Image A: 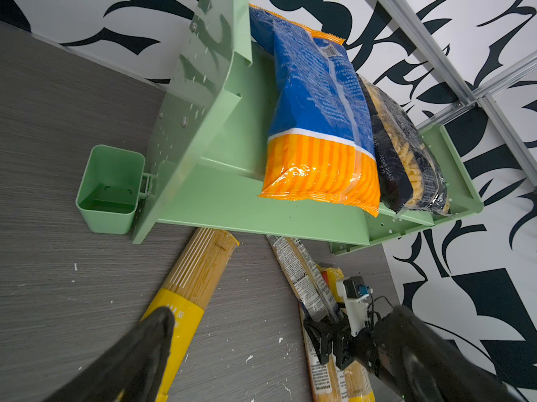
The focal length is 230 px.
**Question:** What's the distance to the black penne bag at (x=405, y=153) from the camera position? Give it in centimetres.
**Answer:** 33.1

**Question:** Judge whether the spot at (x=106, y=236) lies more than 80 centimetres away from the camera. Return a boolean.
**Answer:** false

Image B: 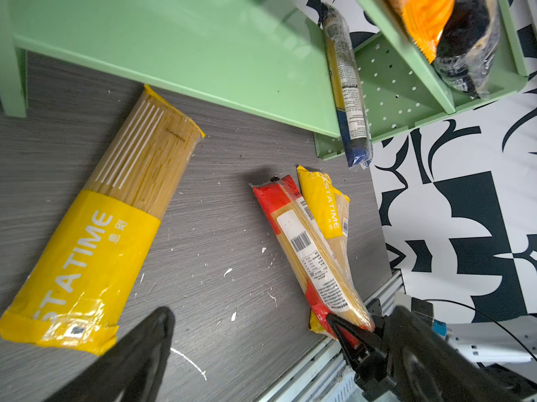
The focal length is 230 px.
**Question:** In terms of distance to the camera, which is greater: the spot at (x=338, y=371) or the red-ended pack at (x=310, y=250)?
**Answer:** spot at (x=338, y=371)

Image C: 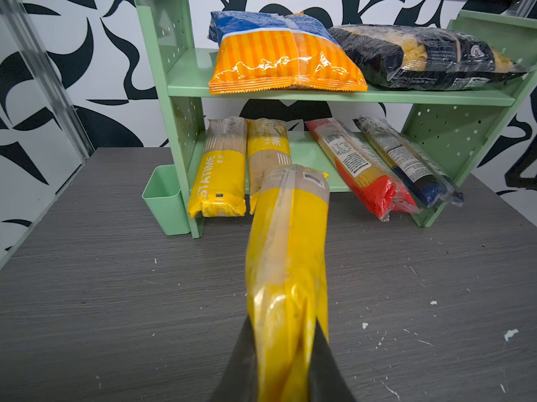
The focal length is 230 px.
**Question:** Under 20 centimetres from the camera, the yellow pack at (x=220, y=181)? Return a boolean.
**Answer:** false

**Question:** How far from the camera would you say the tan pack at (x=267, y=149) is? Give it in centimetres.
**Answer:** 39.9

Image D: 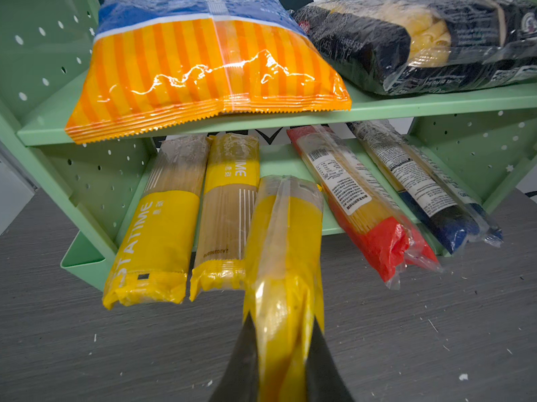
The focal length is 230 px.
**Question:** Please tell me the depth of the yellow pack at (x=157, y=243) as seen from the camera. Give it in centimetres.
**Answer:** 24.1

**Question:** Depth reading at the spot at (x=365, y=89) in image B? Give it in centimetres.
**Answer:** 46.2

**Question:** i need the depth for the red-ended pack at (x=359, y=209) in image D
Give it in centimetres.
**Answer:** 25.7

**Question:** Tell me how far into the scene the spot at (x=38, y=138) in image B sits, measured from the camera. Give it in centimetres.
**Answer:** 23.1

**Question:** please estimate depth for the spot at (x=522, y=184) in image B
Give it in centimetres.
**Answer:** 53.4

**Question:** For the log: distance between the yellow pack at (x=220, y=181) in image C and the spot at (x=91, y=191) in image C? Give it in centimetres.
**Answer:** 39.5

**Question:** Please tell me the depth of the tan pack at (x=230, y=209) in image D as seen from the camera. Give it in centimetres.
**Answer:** 27.2

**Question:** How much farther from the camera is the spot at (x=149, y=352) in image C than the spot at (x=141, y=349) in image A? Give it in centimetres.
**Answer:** 24.3

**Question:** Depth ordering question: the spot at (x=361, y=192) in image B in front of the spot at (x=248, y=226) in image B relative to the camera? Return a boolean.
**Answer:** false

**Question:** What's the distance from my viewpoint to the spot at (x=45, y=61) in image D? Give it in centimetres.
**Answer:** 19.9

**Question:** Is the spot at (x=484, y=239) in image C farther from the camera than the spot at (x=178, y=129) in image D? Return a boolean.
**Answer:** true

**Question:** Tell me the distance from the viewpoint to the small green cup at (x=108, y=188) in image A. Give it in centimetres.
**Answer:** 38.3

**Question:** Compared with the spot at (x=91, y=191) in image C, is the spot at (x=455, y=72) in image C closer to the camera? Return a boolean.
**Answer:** true

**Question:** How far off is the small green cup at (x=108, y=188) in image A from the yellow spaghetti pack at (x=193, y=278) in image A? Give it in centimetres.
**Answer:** 19.7

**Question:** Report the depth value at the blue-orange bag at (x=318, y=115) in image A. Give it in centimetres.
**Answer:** 20.5

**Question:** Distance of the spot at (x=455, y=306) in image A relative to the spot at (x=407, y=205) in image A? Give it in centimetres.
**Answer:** 61.6

